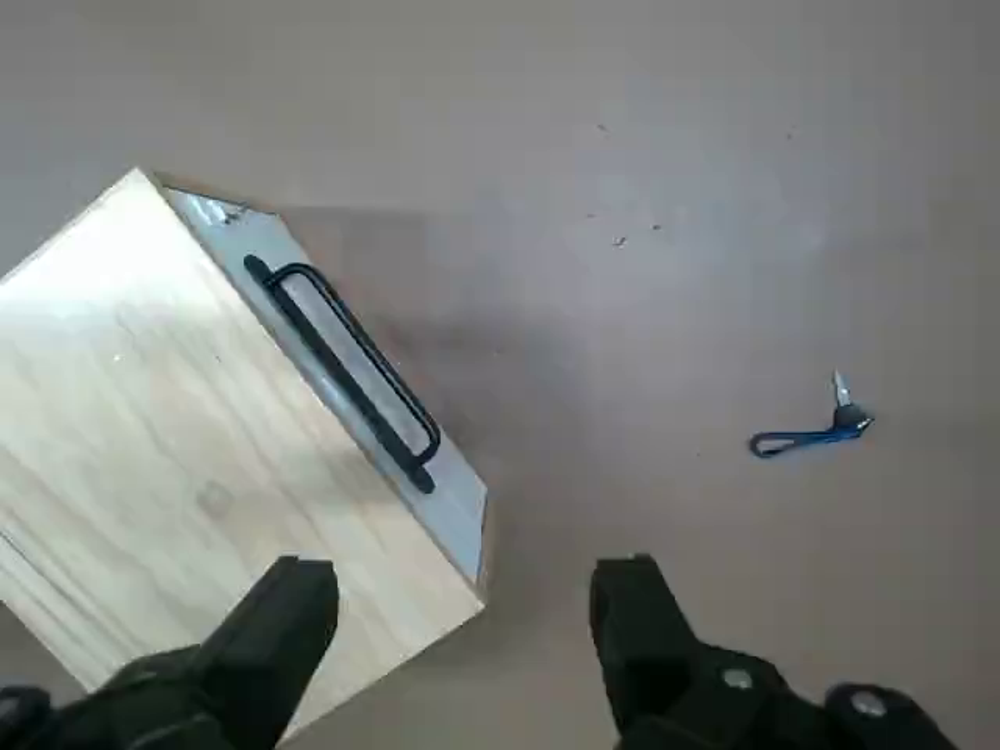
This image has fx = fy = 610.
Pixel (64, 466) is 21 cm above the floor.
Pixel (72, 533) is 21 cm above the floor.
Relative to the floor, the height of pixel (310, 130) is 0 cm.
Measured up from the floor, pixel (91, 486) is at 21 cm.
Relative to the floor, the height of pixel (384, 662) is 21 cm.
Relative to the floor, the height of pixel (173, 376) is 21 cm.
